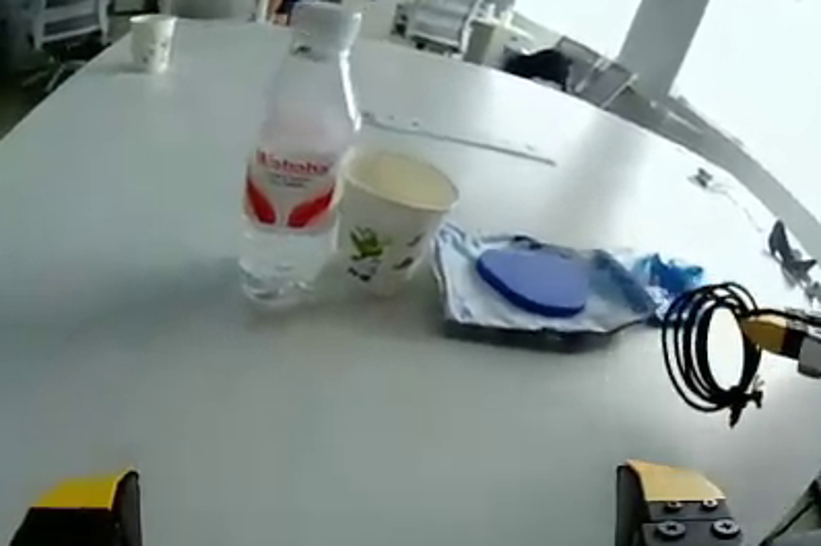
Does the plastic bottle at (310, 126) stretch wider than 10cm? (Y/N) N
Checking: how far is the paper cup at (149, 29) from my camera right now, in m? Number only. 0.486
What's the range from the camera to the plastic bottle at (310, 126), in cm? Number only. 19.2
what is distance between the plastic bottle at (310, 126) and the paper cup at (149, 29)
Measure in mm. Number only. 501
